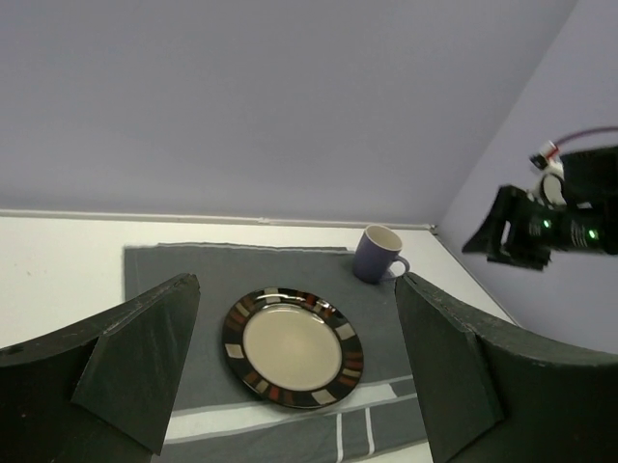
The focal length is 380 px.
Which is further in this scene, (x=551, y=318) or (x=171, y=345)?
(x=551, y=318)

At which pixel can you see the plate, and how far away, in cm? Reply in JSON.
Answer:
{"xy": [292, 345], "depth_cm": 58.9}

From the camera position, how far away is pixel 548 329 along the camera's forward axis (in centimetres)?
84.3

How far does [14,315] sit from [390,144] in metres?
0.751

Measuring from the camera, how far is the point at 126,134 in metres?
0.642

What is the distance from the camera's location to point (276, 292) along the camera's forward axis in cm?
65.4

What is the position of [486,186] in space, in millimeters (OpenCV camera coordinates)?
(457, -132, 985)

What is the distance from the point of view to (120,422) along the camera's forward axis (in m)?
0.090

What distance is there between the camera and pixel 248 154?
29.54 inches

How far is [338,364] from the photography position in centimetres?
58.7

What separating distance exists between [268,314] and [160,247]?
0.763ft

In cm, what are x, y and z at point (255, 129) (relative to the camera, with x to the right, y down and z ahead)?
(-10.8, -20.5, 72.2)

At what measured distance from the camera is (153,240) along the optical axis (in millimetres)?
684

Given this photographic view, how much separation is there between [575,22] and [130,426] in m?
1.055

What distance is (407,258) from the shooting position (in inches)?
36.19

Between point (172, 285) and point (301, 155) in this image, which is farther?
point (301, 155)

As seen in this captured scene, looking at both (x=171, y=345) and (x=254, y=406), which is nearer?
(x=171, y=345)

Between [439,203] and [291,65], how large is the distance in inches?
23.57
